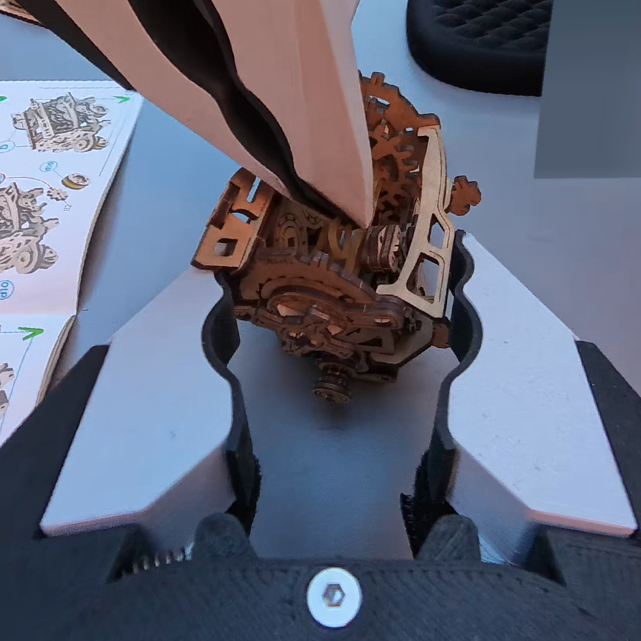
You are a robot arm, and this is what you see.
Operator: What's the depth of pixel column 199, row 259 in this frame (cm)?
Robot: 11.5 cm
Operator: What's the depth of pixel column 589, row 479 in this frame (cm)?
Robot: 6.6 cm
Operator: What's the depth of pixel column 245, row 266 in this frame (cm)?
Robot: 11.8 cm
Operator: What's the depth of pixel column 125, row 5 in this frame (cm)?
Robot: 9.3 cm
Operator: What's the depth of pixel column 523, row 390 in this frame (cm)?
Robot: 7.9 cm
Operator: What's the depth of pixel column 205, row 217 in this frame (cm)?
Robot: 21.3 cm
